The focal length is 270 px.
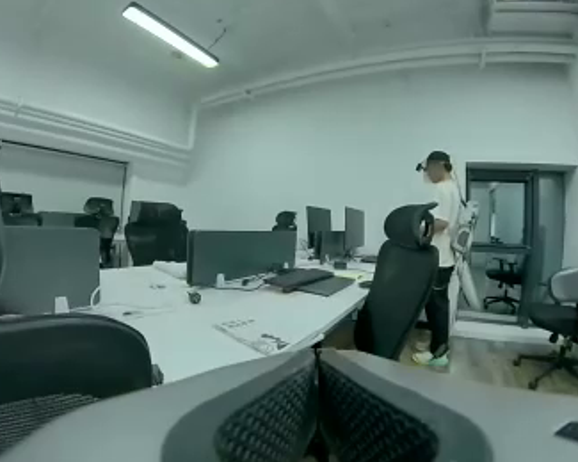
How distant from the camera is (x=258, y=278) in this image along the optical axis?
139.1cm

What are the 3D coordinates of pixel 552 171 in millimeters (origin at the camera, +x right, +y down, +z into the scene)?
(2797, -617, 2064)

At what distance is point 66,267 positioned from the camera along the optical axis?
0.672 metres

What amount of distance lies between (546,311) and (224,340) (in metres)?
2.190

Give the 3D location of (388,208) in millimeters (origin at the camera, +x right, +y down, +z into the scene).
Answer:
(1054, -233, 2714)

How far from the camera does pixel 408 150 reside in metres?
2.619

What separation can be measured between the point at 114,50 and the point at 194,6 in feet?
3.824

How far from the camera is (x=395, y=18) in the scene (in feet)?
7.683

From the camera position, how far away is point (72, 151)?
117.43 inches

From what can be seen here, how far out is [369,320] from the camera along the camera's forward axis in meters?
1.054

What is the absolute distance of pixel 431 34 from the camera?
2.458 meters

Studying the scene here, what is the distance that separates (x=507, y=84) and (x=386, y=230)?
8.522 feet

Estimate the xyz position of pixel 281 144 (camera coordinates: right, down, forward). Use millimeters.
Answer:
(-103, -1127, 3402)

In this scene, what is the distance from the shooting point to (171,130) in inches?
143.10

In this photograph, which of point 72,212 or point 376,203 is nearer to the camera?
point 376,203

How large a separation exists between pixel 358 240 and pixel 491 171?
1.679m

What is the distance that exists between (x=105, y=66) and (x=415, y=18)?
3655mm

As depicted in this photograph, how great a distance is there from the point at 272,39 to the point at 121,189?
3.003 metres

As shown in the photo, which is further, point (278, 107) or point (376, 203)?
point (278, 107)

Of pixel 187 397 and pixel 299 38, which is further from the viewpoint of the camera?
pixel 299 38

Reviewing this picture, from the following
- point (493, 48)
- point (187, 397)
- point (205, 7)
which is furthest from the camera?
point (205, 7)

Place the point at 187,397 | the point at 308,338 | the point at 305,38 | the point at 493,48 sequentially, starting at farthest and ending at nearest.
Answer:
the point at 305,38
the point at 493,48
the point at 308,338
the point at 187,397

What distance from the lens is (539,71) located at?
73.18 inches
